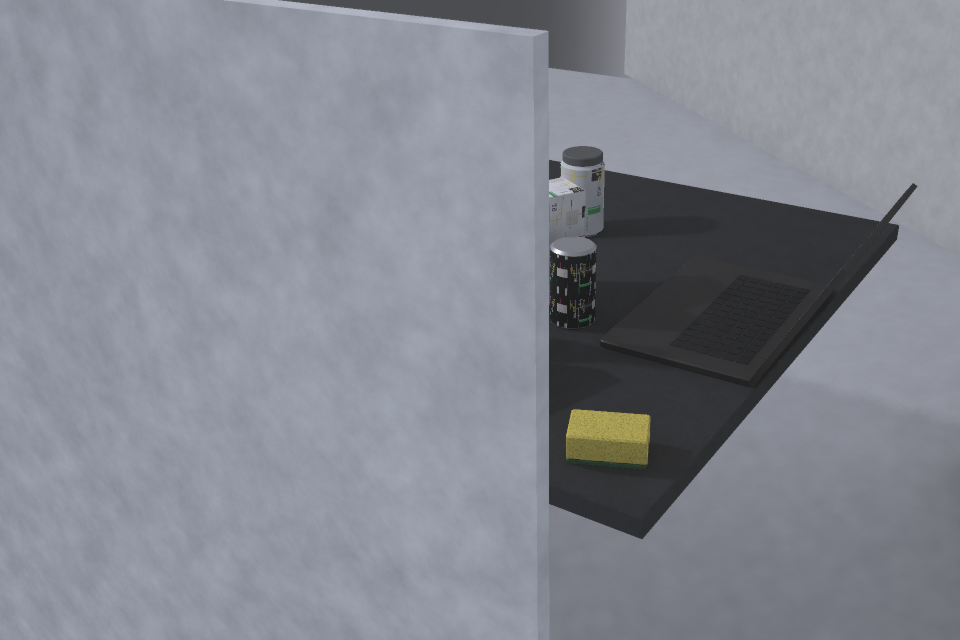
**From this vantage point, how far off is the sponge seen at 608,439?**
About 1.2 meters.

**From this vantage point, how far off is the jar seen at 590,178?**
About 1.8 meters.

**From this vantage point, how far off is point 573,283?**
About 1.5 meters.

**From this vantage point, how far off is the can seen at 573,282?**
About 1.5 meters.

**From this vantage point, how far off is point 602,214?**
About 1.8 meters.

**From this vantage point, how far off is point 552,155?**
About 5.1 meters.

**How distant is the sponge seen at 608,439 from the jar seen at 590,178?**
About 0.7 meters.

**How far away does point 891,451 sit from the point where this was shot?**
About 2.8 meters.

